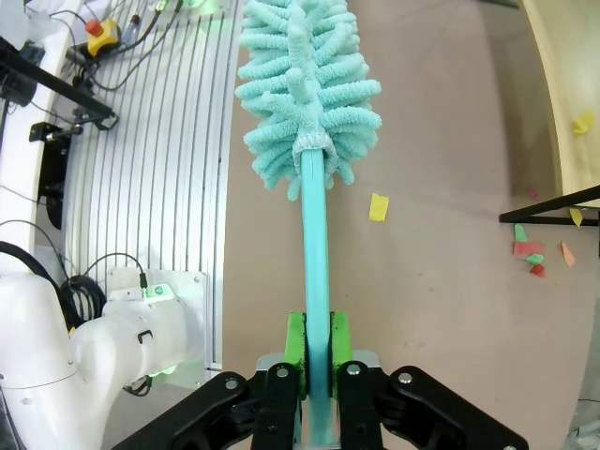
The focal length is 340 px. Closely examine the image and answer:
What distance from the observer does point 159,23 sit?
0.67m

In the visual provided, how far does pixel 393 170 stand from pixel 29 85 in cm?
86.8

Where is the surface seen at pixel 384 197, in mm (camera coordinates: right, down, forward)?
(117, -48, 449)

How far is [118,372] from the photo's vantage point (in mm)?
388

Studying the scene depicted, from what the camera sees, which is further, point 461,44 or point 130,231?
point 130,231

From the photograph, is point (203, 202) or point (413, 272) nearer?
point (413, 272)

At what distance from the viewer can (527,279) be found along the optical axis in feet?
1.34

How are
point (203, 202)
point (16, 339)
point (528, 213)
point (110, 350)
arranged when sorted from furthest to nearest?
point (203, 202) > point (110, 350) > point (528, 213) > point (16, 339)

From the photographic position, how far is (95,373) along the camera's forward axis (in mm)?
359

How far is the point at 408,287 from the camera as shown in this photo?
43.8 centimetres

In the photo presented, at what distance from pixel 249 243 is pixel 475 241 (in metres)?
0.32

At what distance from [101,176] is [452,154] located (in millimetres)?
716

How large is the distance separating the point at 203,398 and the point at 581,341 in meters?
0.58

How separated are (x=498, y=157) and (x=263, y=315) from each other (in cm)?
40.9

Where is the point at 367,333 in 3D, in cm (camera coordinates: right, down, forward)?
(9.5, 13.8, 44.4)

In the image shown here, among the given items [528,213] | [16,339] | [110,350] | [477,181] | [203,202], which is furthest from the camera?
[203,202]

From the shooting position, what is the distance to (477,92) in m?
0.43

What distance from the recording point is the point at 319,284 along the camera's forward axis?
13.0 cm

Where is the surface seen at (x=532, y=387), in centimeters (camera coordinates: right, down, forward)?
(36.5, 24.1, 39.7)

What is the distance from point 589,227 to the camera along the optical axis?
0.39m

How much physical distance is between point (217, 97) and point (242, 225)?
13.08 inches

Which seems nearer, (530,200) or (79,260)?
(530,200)

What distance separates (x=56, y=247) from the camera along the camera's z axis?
703 millimetres
